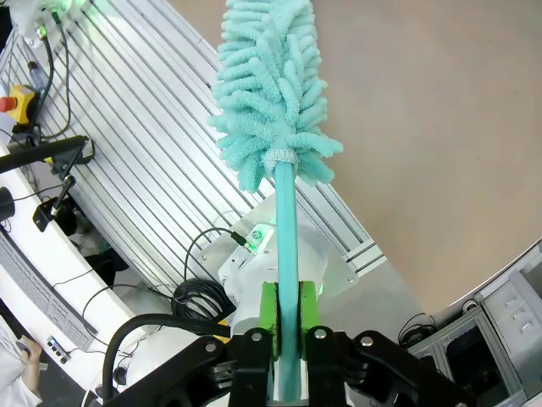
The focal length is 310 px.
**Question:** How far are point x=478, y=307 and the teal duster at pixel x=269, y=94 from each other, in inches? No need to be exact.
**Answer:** roughly 67 in

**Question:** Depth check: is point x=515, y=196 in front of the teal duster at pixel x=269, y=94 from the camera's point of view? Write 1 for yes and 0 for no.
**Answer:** 0

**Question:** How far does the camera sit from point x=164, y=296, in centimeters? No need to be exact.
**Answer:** roughly 68 cm

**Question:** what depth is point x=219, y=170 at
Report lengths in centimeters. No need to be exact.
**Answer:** roughly 56 cm

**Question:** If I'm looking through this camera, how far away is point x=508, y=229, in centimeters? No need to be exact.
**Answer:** roughly 33 cm

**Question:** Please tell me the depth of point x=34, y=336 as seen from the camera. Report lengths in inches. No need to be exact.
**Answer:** roughly 34 in

